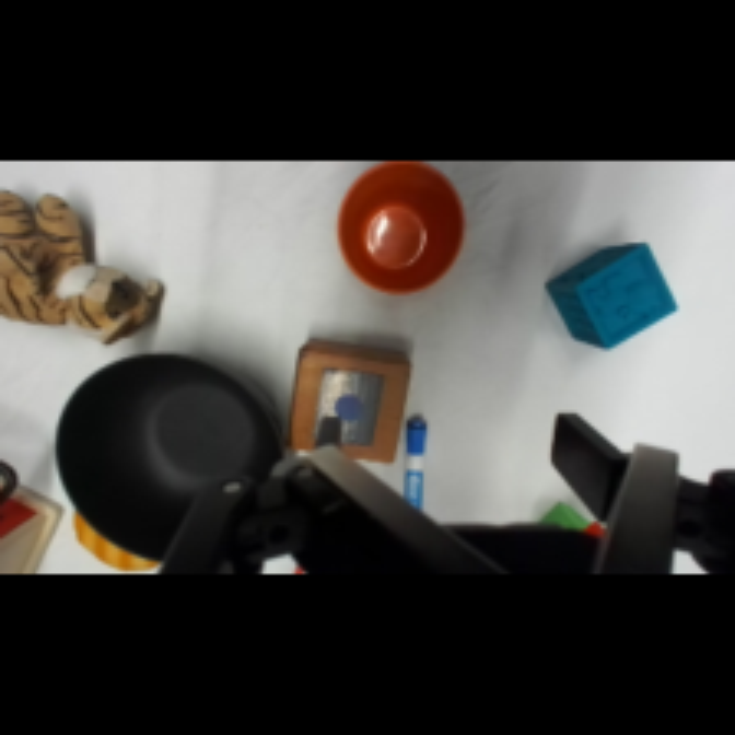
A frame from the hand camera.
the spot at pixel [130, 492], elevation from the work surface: 2.4 centimetres
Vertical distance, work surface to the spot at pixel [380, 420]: 3.6 centimetres
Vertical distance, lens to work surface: 34.0 centimetres
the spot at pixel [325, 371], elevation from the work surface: 3.7 centimetres
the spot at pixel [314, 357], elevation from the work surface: 3.8 centimetres
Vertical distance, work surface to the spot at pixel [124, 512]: 3.8 centimetres
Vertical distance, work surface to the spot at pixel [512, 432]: 0.0 centimetres
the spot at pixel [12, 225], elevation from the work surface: 2.5 centimetres
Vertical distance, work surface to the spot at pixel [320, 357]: 3.8 centimetres
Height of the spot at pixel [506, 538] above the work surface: 26.5 centimetres
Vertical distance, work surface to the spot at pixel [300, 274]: 0.0 centimetres
